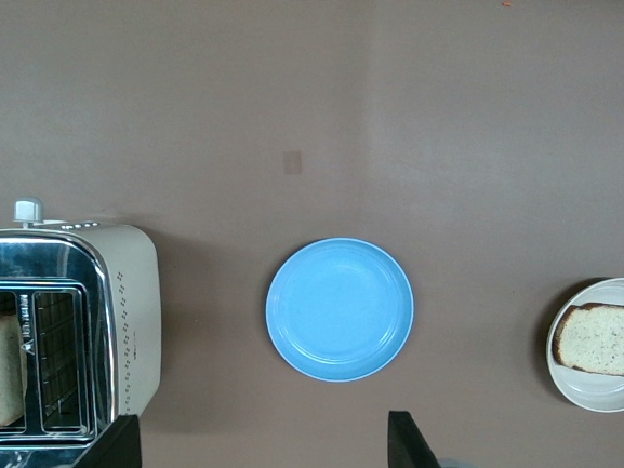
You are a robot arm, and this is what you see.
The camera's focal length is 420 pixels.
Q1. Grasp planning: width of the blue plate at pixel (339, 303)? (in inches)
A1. Approximately 7.8 in

